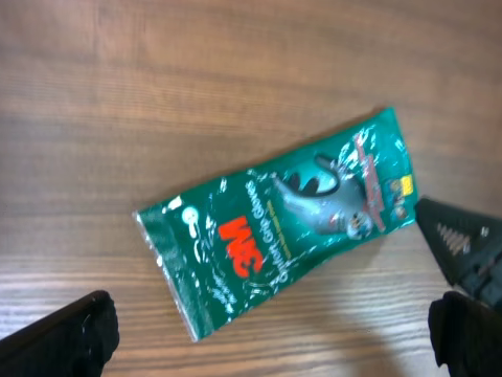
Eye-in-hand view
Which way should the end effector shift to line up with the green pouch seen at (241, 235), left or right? Left
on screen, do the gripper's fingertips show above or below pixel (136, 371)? Above
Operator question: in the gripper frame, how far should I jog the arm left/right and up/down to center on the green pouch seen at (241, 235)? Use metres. Left: 0.038 meters, down: 0.116 meters
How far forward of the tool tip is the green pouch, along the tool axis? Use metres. ~0.210 meters
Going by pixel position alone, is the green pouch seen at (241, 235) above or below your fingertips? Above
